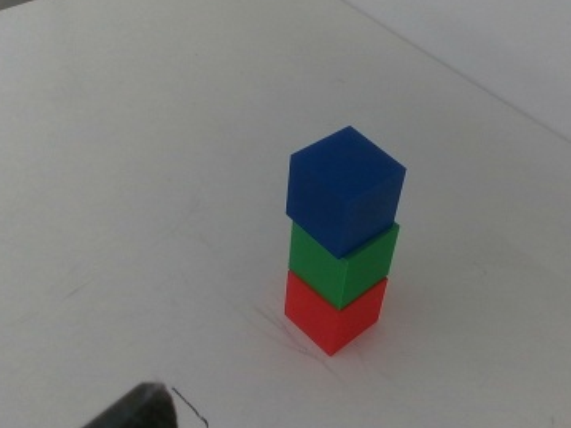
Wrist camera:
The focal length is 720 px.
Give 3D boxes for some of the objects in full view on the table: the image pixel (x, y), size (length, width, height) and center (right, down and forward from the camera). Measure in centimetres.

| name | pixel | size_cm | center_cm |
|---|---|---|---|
| red cube | [330, 328] | [6.8, 3.3, 4.5] | [3.3, 7.4, 50.0] |

